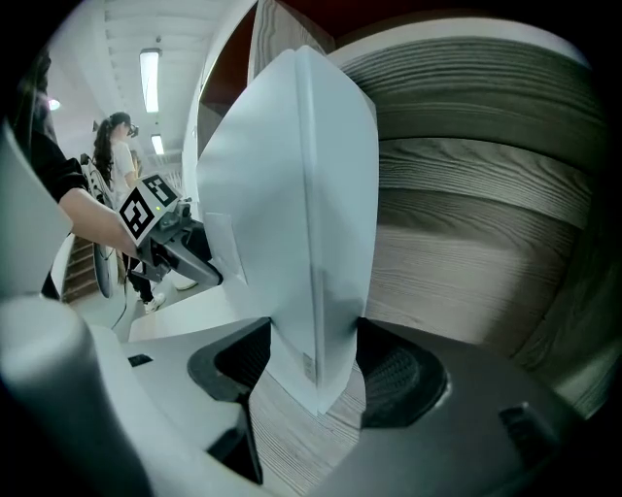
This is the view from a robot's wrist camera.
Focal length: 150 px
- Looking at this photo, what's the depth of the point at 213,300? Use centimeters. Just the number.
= 39
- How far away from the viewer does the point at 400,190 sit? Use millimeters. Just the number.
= 150
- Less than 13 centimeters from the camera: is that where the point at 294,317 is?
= yes
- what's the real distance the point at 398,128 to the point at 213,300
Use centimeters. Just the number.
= 55
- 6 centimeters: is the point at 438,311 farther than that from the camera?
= yes
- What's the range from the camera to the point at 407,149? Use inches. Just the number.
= 5
